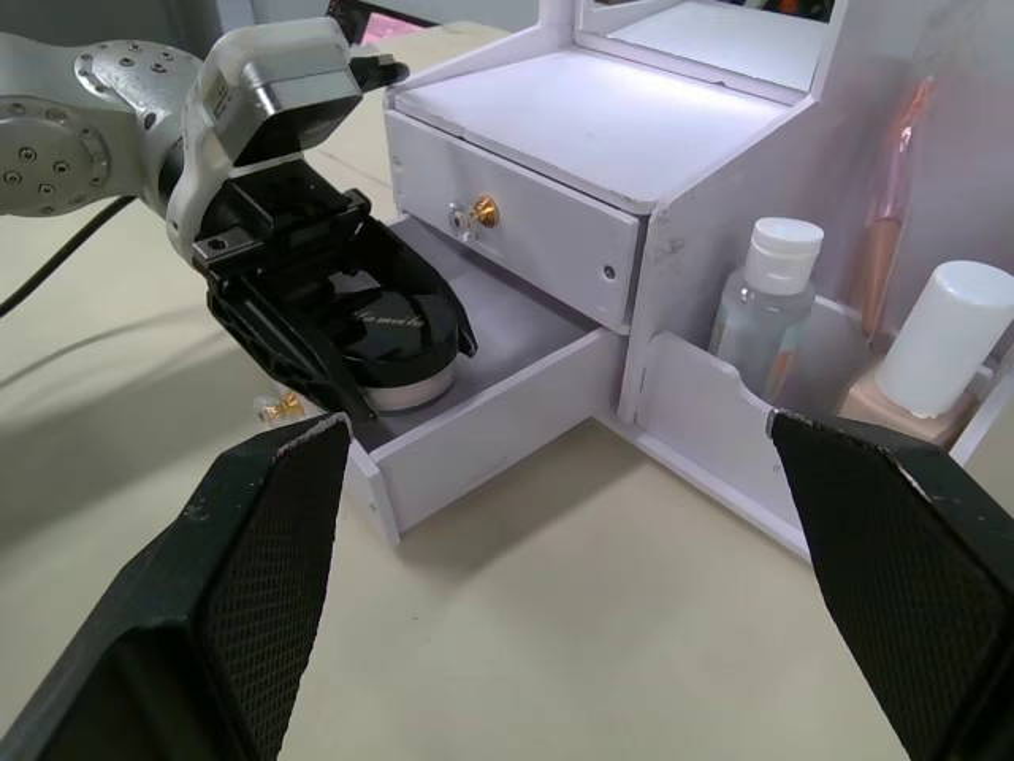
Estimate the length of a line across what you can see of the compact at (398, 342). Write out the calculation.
Actual size ≈ 5.0 cm
Edges: (383, 289), (416, 407)
Size in the image = √((416 − 383)² + (407 − 289)²) = 123 px
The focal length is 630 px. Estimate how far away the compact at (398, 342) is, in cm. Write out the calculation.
Distance = focal length × actual size ÷ size in the image = 630 × 5.0 ÷ 123 = 25.6 cm
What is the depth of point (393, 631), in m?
0.224
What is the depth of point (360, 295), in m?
0.256
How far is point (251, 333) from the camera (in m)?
0.224
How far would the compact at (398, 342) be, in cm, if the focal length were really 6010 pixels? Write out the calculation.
Distance = focal length × actual size ÷ size in the image = 6010 × 5.0 ÷ 123 = 244.3 cm
